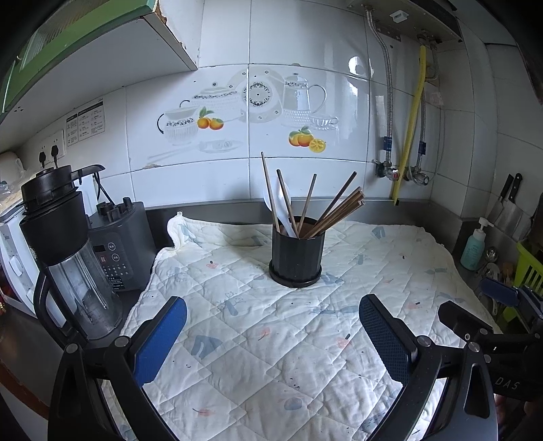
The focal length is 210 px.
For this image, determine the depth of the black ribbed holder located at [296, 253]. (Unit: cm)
Around 37.7 centimeters.
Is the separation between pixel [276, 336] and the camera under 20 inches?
yes
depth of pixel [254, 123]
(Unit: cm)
About 45.8 centimeters.
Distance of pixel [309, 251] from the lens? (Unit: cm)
It's 37.7 centimeters away.
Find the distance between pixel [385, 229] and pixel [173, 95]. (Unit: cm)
Best guess: 70.2 centimeters.
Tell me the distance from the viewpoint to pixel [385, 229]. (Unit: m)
It's about 0.576 meters away.
